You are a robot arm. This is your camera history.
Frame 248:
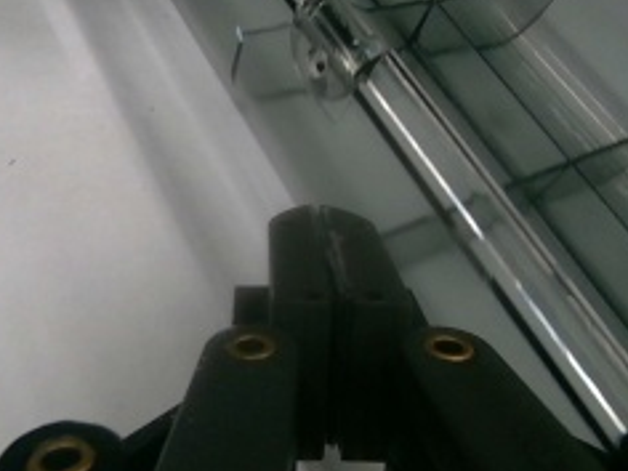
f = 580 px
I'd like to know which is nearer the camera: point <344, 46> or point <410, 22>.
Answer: Point <344, 46>.
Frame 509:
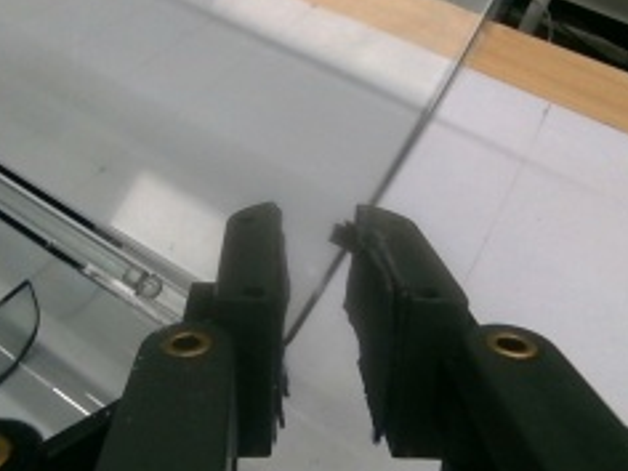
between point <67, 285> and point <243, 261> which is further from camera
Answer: Point <67, 285>.
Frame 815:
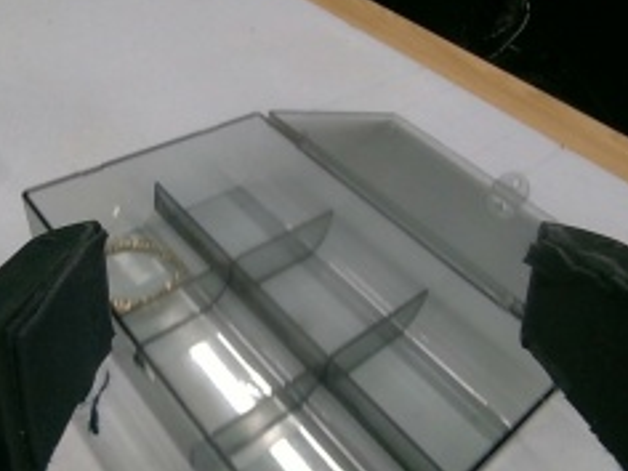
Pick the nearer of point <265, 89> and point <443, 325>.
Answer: Point <443, 325>.
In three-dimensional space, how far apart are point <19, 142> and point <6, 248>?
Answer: 8.2 cm.
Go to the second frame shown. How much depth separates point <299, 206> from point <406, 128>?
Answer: 3.8 cm.
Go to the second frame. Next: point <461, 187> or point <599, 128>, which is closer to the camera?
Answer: Point <461, 187>.
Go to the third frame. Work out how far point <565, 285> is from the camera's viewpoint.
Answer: 8.5 cm.
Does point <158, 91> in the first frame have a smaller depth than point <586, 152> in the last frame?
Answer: Yes.
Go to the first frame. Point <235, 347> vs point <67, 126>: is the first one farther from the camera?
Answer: No.
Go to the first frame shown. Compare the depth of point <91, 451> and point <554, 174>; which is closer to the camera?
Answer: Point <91, 451>.
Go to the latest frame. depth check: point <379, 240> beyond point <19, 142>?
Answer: No.
